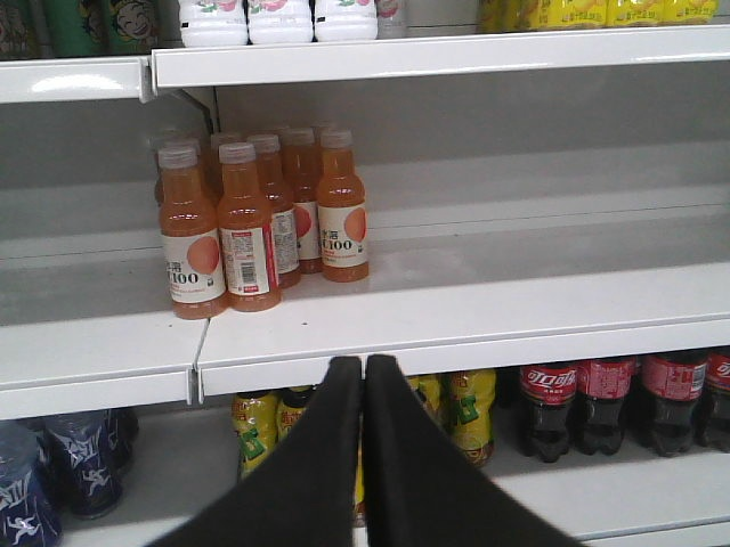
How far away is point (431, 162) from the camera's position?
89.2 centimetres

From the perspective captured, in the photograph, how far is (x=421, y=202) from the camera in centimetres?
91.1

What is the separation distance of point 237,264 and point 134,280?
21.9cm

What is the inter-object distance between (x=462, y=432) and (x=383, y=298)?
0.259 metres

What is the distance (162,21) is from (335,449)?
789 mm

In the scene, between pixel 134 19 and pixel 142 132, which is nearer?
pixel 134 19

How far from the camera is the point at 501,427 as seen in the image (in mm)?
915

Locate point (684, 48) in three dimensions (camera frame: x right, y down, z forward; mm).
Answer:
(292, -190, 512)

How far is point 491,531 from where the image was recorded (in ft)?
0.197

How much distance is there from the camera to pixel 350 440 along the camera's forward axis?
83 millimetres

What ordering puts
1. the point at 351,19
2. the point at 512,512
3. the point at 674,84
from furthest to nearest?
1. the point at 674,84
2. the point at 351,19
3. the point at 512,512

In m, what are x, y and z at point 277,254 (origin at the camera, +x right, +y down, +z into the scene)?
(-0.108, -0.004, 0.722)

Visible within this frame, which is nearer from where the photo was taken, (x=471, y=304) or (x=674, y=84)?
(x=471, y=304)

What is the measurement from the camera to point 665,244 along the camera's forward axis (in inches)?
33.22

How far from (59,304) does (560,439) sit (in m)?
0.715

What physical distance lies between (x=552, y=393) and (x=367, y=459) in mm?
766

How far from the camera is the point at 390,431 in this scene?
85 mm

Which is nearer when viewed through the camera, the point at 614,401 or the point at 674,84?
the point at 614,401

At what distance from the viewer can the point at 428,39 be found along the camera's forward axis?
487mm

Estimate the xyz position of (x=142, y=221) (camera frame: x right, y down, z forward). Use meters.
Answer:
(-0.335, -0.055, 0.865)

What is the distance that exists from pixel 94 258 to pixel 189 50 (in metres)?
0.516

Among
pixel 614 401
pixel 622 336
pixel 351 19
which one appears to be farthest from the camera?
pixel 614 401

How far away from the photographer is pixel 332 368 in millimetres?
106
